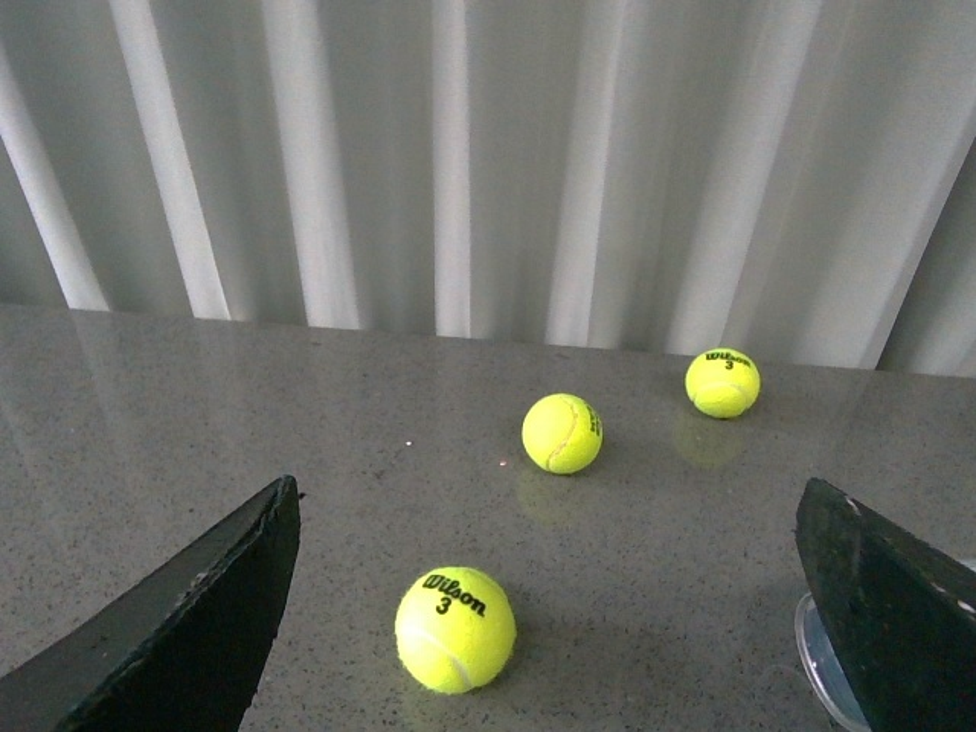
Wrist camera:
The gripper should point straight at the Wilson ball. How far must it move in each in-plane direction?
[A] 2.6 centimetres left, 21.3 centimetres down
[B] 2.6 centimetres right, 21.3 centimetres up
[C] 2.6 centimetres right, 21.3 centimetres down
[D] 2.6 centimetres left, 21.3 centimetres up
A

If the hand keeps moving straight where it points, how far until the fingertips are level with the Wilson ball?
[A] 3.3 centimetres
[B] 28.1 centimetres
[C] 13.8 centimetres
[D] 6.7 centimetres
C

